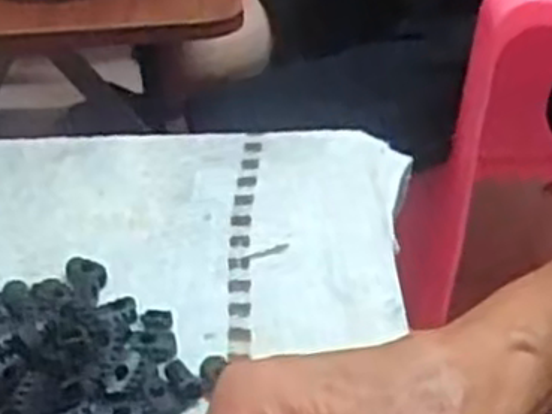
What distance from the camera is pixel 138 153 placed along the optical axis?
1.932ft

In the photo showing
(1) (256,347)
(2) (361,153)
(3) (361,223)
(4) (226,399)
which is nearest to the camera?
(4) (226,399)

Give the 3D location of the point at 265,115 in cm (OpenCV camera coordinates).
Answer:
(-1.0, -8.8, 92.4)

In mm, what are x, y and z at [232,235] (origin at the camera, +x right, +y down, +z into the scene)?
(-24, 16, 521)

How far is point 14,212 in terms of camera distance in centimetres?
54.5

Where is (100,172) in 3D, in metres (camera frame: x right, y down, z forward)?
(-0.106, -0.021, 0.571)

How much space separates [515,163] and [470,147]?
5.3 cm

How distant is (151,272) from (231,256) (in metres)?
0.043

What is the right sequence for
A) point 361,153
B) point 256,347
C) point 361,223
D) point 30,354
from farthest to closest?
point 361,153, point 361,223, point 256,347, point 30,354

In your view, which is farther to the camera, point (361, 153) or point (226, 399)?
point (361, 153)

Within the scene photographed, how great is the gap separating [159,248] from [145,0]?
0.739 feet

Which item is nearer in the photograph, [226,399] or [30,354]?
[226,399]

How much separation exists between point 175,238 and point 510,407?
0.880ft

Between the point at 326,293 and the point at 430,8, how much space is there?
47.0cm

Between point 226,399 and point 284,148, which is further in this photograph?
point 284,148

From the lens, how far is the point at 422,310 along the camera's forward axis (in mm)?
952

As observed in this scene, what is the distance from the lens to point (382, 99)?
0.923 meters

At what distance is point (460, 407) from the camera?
27.6 cm

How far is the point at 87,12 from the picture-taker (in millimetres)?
669

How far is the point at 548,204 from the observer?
1228 millimetres

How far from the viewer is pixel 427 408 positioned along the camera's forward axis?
27.4cm

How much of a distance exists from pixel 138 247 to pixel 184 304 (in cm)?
5.2

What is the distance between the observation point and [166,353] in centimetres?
44.4
